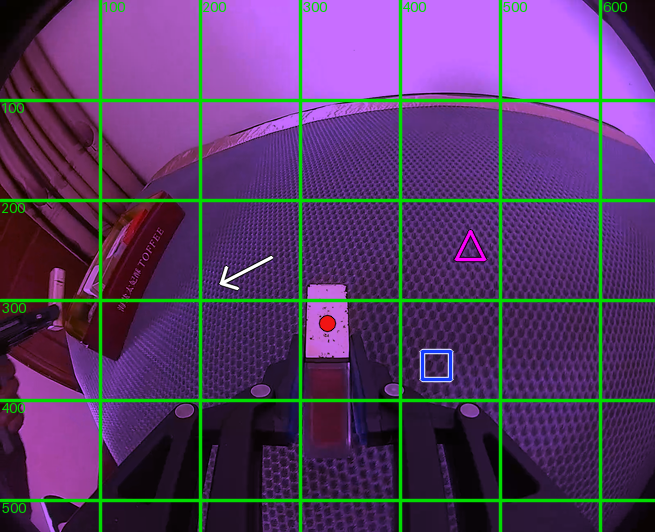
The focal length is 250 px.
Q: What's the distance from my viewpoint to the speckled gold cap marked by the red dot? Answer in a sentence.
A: That's 11.1 cm.
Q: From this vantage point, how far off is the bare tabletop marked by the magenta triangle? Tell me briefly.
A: 14.3 cm, roughly.
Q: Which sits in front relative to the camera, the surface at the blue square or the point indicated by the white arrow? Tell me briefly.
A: Should be the surface at the blue square.
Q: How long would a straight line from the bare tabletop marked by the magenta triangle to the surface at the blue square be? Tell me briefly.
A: Best guess: 8.1 cm.
